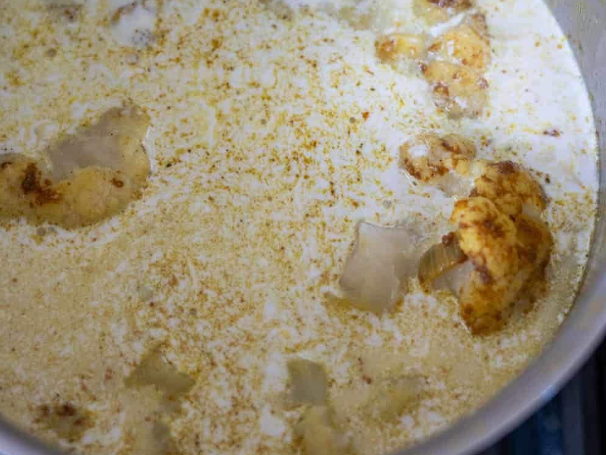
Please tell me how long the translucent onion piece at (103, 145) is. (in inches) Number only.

1.0

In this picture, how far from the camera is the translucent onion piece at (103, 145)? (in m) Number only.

0.432

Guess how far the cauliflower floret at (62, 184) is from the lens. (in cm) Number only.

42.4

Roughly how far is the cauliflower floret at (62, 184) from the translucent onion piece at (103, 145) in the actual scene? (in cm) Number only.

1.5

